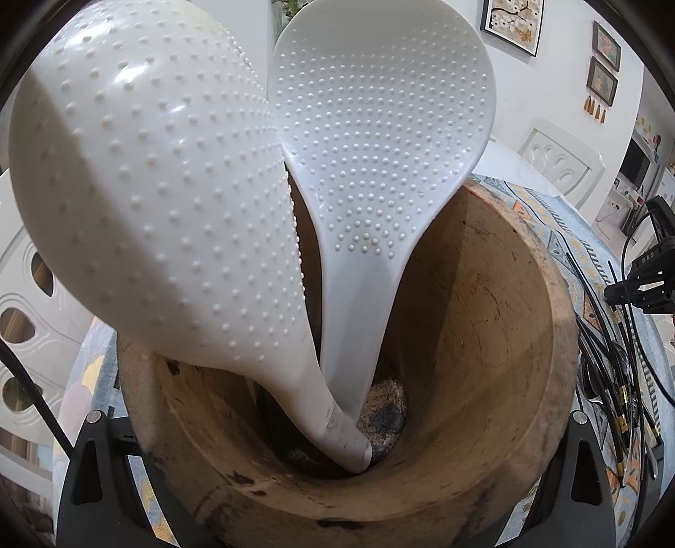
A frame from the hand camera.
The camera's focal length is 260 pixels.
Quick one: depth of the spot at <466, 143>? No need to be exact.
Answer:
I'd say 76 mm.
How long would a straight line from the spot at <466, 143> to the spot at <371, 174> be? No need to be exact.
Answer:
About 38 mm apart.
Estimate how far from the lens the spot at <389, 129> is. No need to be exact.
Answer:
The camera is 81 mm from the spot at <389, 129>.
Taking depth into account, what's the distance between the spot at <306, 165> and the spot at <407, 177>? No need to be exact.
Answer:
Around 37 mm.
